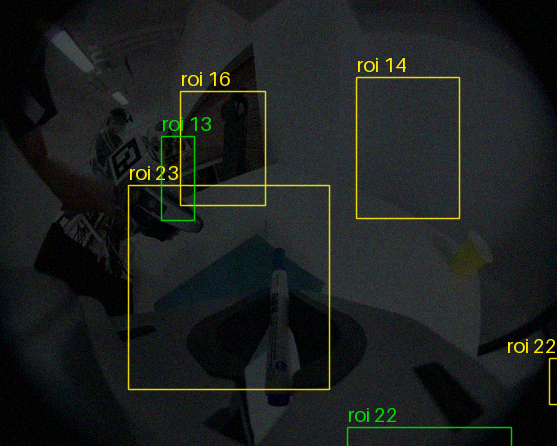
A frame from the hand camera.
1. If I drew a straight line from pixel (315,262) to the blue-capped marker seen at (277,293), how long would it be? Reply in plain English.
It comes to 104 millimetres.
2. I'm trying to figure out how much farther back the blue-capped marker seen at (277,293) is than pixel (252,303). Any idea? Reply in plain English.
It's 25 millimetres farther away.
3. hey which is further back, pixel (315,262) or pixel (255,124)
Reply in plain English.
Looks like pixel (255,124).
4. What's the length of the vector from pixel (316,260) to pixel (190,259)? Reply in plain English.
They're about 226 millimetres apart.
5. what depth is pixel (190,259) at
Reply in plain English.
Around 213 millimetres.
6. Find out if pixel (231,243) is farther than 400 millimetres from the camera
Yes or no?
No
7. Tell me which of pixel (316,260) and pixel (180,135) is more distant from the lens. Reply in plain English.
Pixel (180,135), it's more distant.
